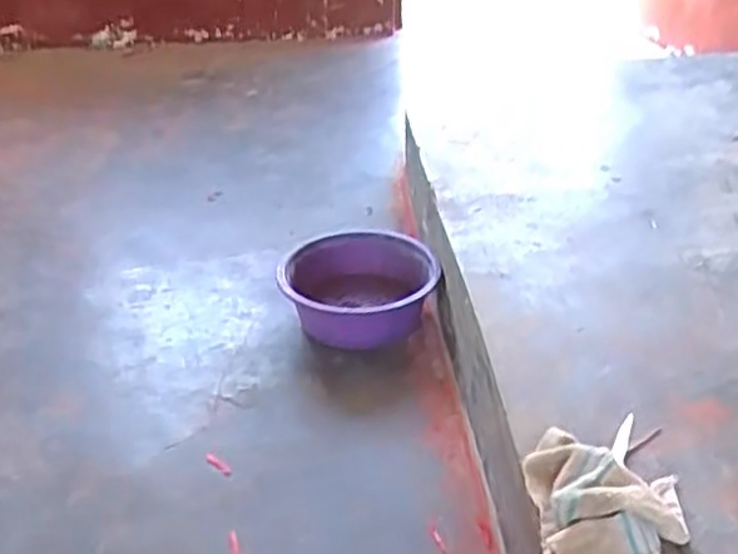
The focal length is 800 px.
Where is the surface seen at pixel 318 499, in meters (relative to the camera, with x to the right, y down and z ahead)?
(-0.070, 0.312, 1.117)

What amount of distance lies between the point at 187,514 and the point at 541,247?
70.4 centimetres

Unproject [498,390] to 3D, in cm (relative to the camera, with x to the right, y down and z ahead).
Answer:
(17.0, 15.0, 105.6)

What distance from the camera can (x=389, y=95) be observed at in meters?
2.790

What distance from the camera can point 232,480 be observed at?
3.791 feet

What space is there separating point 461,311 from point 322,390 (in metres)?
0.263

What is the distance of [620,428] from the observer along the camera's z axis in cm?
94.0

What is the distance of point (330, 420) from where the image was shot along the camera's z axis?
126.2 centimetres

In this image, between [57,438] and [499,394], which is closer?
[499,394]

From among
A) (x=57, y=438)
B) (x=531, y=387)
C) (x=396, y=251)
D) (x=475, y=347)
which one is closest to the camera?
(x=531, y=387)

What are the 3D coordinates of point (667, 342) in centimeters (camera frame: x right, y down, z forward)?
(40.2, 8.9, 108.2)

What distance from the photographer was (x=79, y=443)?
4.098 ft

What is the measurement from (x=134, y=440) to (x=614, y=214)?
906 millimetres

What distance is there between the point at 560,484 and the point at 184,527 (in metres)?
0.534

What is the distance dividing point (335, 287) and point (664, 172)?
68.8 cm

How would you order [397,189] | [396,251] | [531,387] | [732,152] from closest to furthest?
[531,387] < [396,251] < [732,152] < [397,189]

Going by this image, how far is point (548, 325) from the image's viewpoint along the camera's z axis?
1.152 metres

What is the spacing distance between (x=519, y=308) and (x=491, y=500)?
0.282 meters

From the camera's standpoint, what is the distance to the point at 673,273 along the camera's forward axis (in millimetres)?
1246

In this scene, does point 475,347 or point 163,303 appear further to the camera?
point 163,303

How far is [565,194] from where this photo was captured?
1505 millimetres

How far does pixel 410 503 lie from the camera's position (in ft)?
3.613

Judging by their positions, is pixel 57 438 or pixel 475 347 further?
pixel 57 438
